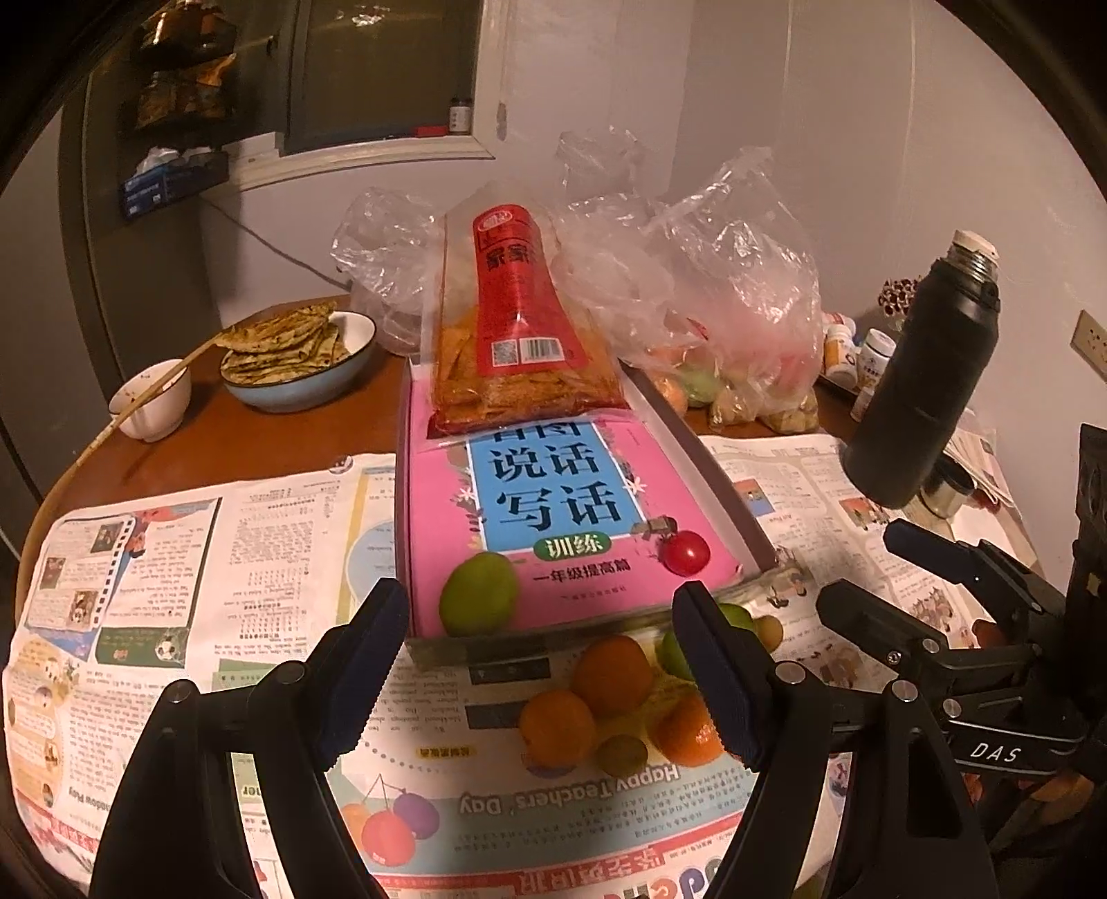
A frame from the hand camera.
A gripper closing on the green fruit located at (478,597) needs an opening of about 39 mm.
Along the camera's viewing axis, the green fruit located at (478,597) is 201 mm out.
